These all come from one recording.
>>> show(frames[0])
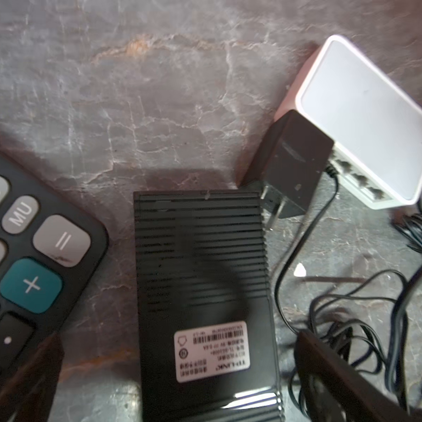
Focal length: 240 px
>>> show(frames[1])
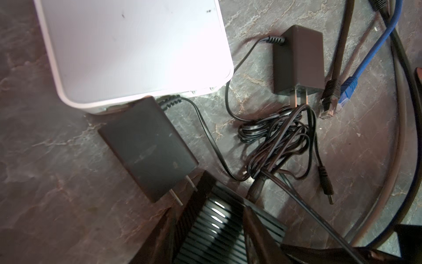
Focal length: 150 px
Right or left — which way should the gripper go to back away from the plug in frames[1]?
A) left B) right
A)
